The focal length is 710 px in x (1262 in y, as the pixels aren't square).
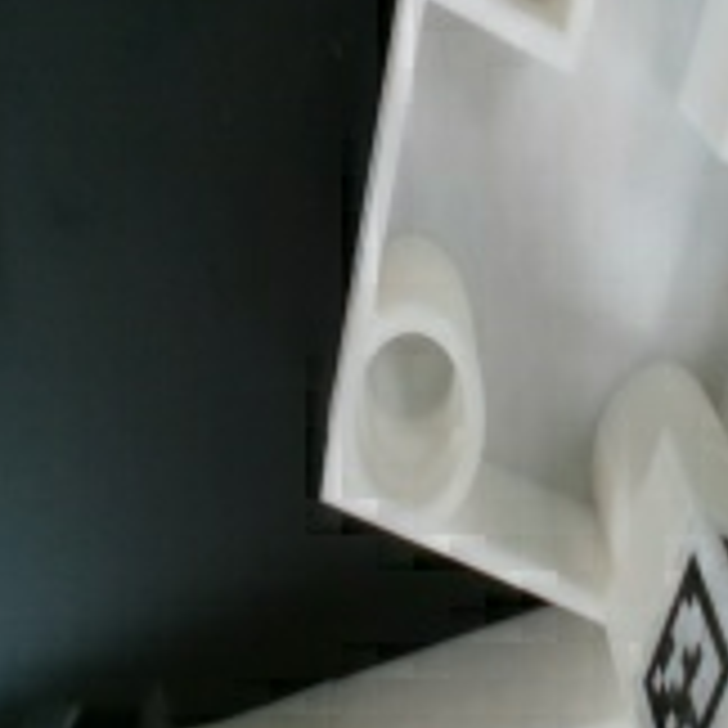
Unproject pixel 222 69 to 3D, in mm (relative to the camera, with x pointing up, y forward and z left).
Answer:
(38, 168, 33)

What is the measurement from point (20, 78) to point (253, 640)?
100 millimetres

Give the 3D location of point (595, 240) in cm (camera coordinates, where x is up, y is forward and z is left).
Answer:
(1.7, 17.2, -5.7)

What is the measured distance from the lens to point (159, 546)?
0.20m

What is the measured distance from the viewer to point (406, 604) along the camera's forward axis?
0.20m

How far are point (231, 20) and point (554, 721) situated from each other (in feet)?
0.41

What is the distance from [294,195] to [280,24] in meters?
0.02

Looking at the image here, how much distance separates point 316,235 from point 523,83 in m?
0.05

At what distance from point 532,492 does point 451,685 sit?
3.8 cm

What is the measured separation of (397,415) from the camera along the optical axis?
7.02 inches

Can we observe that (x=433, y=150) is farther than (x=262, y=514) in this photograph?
No

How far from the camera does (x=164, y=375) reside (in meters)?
0.19

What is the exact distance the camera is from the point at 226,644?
8.15 inches

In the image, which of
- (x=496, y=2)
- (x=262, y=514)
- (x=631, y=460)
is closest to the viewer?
(x=496, y=2)

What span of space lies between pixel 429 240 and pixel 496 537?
4.3 centimetres

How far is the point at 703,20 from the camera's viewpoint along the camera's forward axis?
0.16 m

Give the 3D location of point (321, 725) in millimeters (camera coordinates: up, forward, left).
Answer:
(-57, 200, 12)

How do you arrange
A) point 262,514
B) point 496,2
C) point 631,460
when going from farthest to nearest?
point 262,514 > point 631,460 > point 496,2

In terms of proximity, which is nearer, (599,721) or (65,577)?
(599,721)

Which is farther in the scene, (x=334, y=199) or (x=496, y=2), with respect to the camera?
(x=334, y=199)

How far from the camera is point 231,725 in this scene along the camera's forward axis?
210 mm

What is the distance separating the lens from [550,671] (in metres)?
0.18

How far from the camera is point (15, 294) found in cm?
18.4
